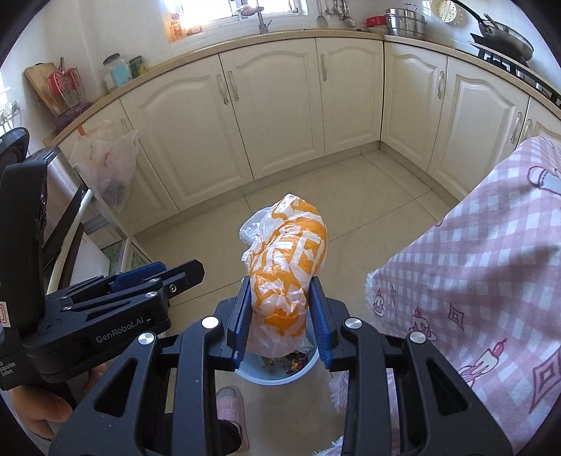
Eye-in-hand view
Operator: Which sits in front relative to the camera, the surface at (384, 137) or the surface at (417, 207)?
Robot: The surface at (417, 207)
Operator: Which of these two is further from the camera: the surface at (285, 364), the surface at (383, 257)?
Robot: The surface at (383, 257)
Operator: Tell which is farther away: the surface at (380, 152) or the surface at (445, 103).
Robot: The surface at (380, 152)
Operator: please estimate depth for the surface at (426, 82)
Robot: Approx. 67.2 cm
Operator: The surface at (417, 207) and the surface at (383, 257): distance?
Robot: Approx. 37.7 cm
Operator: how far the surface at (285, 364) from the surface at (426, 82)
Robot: Approx. 132.0 cm
